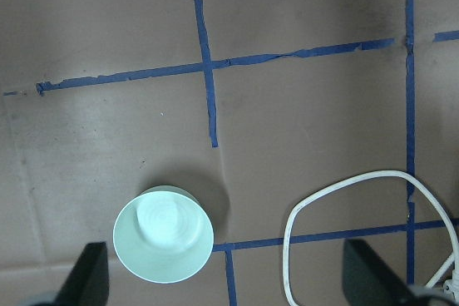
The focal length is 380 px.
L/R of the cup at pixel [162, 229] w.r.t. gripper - Left.
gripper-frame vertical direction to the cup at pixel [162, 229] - Down.
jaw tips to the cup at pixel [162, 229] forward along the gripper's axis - 0.327 metres.
